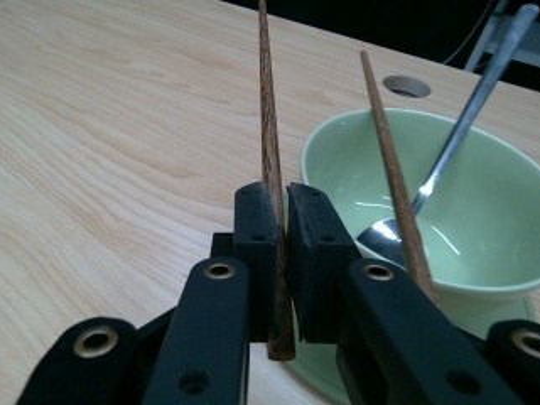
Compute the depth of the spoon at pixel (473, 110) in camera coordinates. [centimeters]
The depth is 20.8 cm.
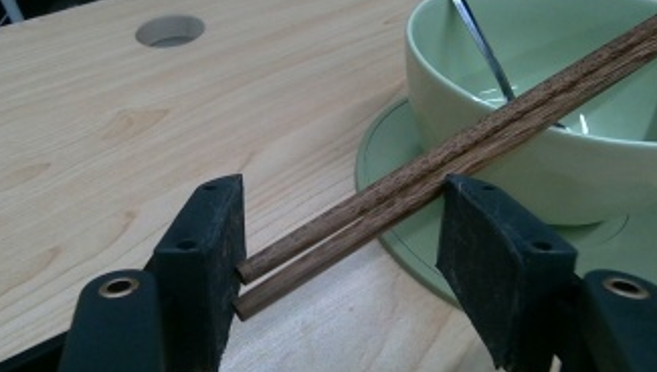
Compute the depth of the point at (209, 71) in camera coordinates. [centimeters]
The depth is 27.3 cm.
